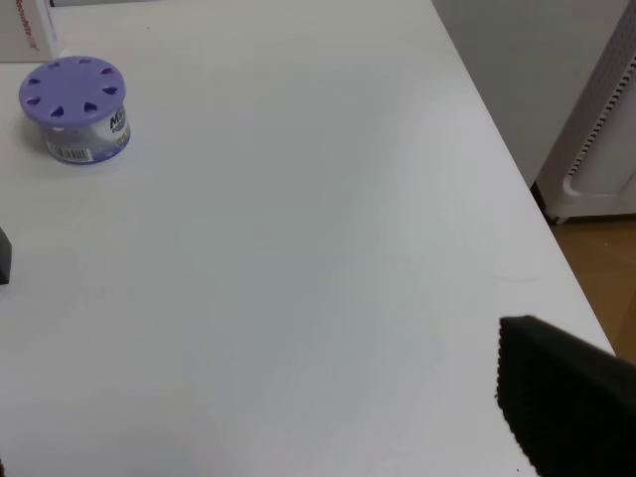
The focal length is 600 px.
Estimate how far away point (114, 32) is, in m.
0.577
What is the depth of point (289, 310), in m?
0.403
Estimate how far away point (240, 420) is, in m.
0.353
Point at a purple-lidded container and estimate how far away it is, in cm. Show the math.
Location: (75, 110)
Endpoints: (67, 57), (80, 164)
Size in the image = √((80 − 67)² + (164 − 57)²) = 108 px
Real size ≈ 8.2 cm
Distance from the camera = focal length × real size / size in the image = 600 × 8.2 / 108 = 45.6 cm
